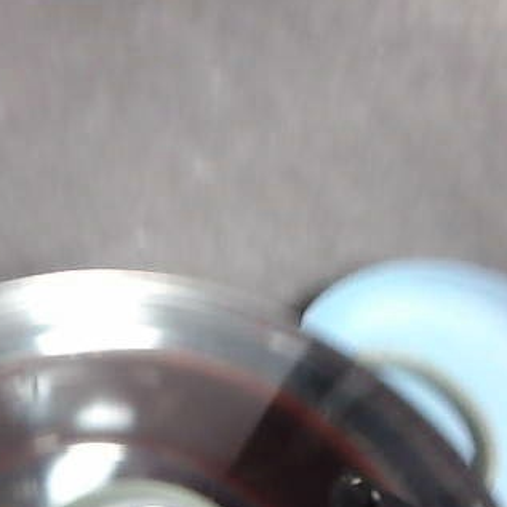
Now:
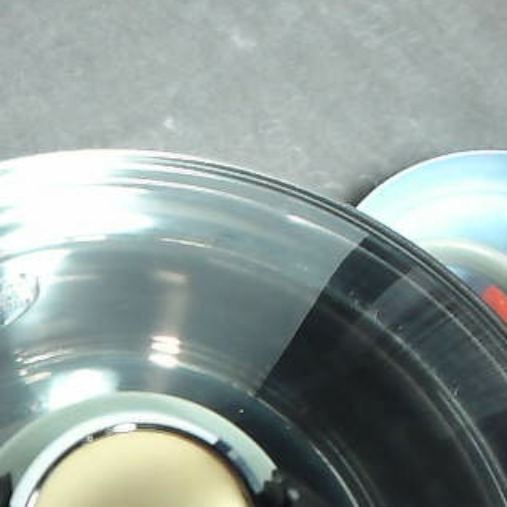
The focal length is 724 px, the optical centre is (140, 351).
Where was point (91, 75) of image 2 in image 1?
[71, 195]
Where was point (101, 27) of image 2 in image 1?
[80, 155]
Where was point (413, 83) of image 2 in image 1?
[353, 205]
